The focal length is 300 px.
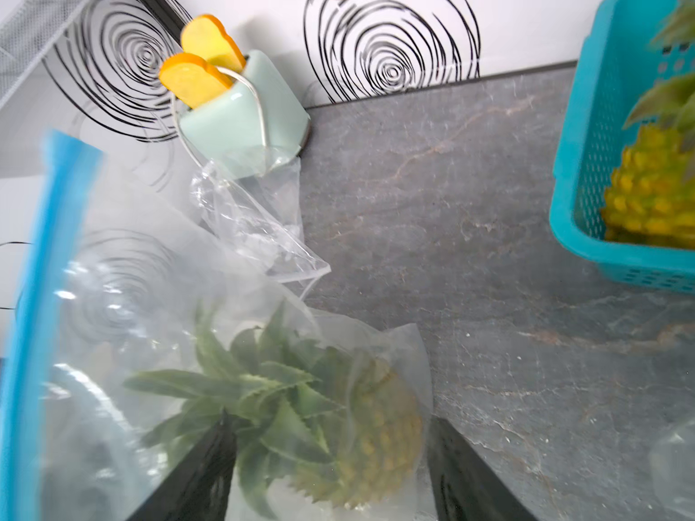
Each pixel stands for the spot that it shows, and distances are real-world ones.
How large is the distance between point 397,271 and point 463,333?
0.106 meters

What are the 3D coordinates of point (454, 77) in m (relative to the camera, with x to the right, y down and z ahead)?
(0.176, -0.283, 0.512)

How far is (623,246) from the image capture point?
0.635 ft

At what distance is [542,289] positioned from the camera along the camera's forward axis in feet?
0.989

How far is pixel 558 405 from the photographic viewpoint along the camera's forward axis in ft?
0.849

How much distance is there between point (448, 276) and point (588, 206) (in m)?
0.140

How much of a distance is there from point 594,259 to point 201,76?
0.552 meters

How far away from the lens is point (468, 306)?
32.8 centimetres

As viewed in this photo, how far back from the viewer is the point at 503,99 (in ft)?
1.390

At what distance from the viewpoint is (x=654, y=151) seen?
0.648ft

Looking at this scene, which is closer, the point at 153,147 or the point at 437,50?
the point at 437,50

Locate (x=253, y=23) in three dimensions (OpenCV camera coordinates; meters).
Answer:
(-0.183, -0.428, 0.574)

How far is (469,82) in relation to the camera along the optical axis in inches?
18.75

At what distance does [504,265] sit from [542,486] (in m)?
0.182

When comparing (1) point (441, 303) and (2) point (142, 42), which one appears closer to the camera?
(1) point (441, 303)

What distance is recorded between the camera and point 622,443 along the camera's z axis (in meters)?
0.233

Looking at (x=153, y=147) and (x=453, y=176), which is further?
(x=153, y=147)
